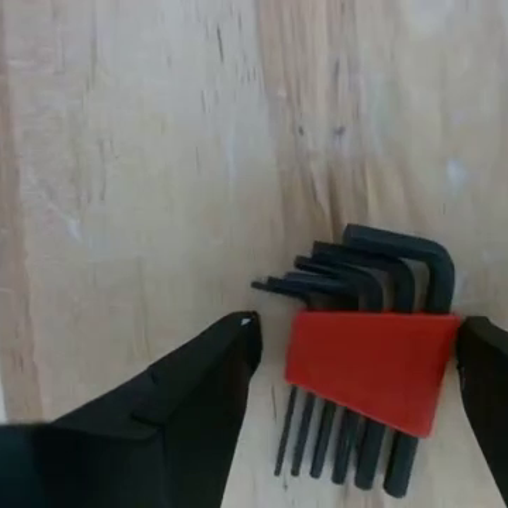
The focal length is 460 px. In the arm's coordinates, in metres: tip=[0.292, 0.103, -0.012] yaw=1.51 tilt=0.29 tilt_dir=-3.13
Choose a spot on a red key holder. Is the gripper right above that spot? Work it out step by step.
Red key holder: pixel (367, 359)
Where the gripper would land: (359, 338)
Error right in the image ≈ 0.001 m
Error up in the image ≈ -0.001 m
Image right, in the arm's axes = (cos(yaw), sin(yaw)) = (cos(1.51), sin(1.51)) = (0.061, 0.998)
Image up, in the arm's axes = (-sin(yaw), cos(yaw)) = (-0.998, 0.061)
Move = error right · image right + error up · image up = 0.001 · (0.061, 0.998) + (-0.001) · (-0.998, 0.061) = (0.001, 0.001) m
Target = tip + move = (0.292, 0.103) + (0.001, 0.001) = (0.293, 0.104) m
Length of the move = √(0.001² + 0.001²) = 0.001 m
Lined up (within 0.02 m)? 0.001 < 0.02, so yes
